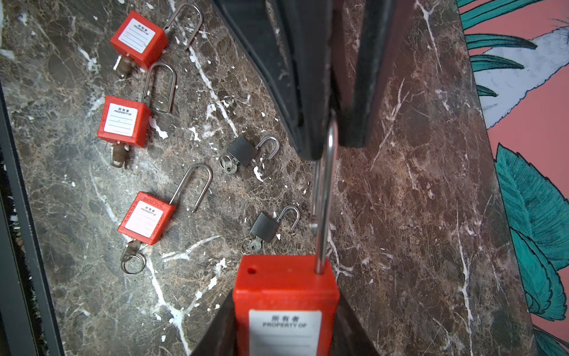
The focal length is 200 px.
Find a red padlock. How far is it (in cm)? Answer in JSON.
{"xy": [139, 41], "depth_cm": 23.1}
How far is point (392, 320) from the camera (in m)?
0.317
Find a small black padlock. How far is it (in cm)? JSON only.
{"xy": [241, 152], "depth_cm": 26.2}
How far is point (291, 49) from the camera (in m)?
0.055
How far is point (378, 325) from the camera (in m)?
0.308
